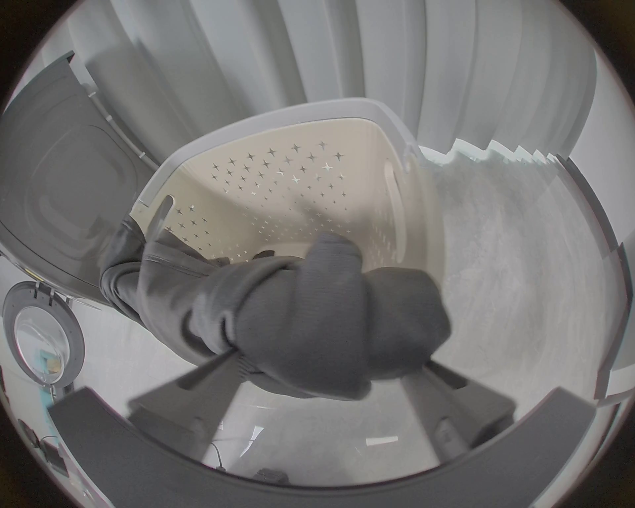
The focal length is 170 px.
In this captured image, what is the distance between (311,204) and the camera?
13.29 inches

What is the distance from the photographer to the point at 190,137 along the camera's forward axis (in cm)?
39.5

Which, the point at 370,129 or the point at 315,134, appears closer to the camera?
the point at 370,129

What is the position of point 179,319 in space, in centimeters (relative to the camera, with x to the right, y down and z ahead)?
(-10.6, 5.1, 10.4)

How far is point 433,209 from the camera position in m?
0.083

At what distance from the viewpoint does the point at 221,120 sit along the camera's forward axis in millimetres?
404

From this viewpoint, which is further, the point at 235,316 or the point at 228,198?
the point at 228,198

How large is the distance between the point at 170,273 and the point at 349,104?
266 mm

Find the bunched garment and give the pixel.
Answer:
(312, 318)

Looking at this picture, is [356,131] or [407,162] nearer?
[407,162]

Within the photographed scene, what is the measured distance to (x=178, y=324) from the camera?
4.11 inches

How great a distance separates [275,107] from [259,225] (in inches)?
13.87

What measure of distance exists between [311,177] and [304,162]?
3.0 centimetres

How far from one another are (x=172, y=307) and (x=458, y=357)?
1.690 ft

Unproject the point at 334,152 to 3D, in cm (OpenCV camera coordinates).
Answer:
(2.4, -14.7, 22.8)

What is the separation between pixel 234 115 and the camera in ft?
1.379

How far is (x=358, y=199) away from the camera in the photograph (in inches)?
11.64

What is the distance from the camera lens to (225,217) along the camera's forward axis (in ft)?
1.216
